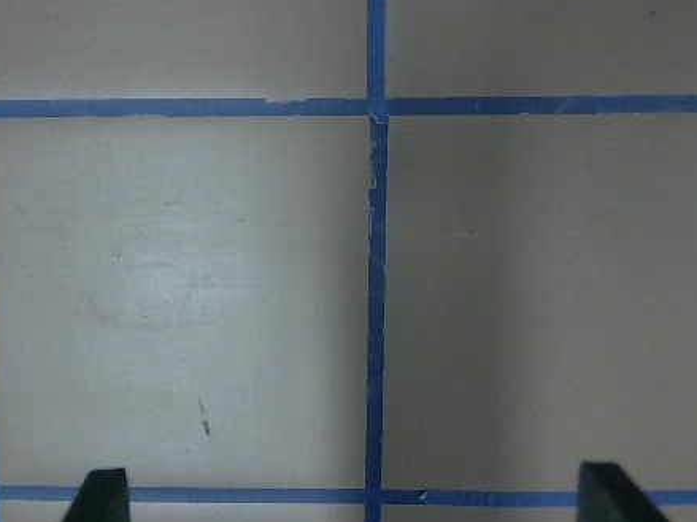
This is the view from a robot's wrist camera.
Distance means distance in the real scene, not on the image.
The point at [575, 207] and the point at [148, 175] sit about 0.248 metres from each other.
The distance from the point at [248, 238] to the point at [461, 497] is 0.209 metres.
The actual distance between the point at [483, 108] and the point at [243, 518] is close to 0.291 metres.
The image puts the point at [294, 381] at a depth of 0.452 metres.
